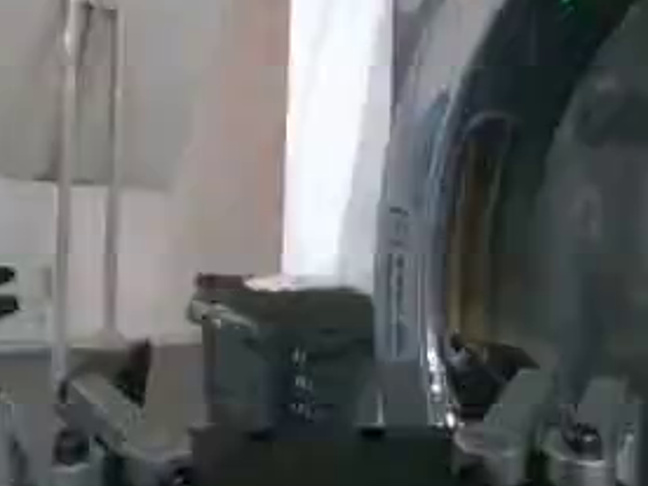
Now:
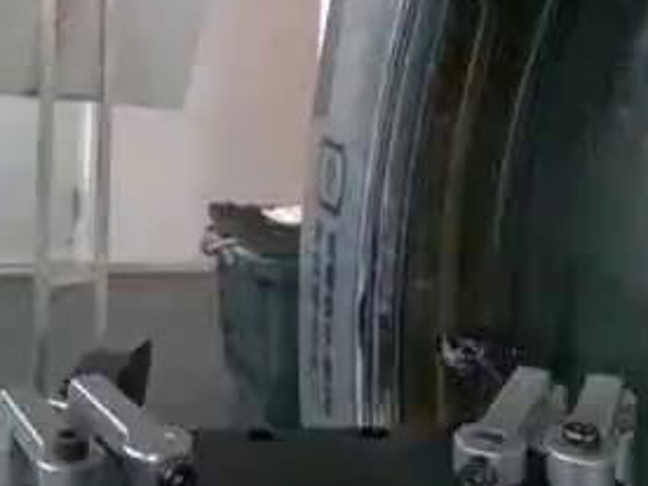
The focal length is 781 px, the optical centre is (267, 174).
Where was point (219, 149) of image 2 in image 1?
[172, 221]
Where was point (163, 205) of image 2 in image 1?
[121, 274]
